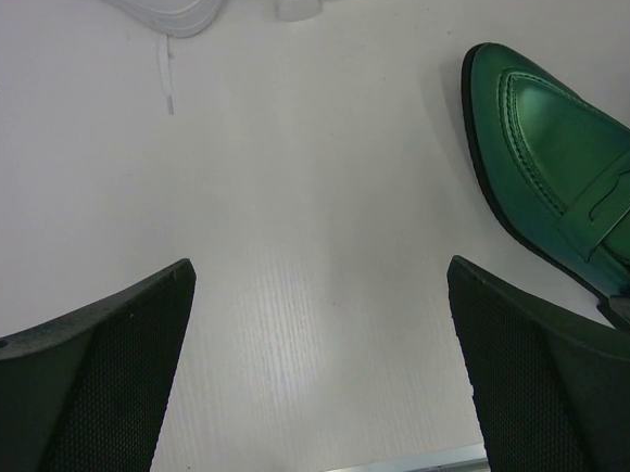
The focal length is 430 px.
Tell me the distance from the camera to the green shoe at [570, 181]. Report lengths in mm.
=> 296 millimetres
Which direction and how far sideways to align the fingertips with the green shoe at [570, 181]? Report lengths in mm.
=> right 176 millimetres
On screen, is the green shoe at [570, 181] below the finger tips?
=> no
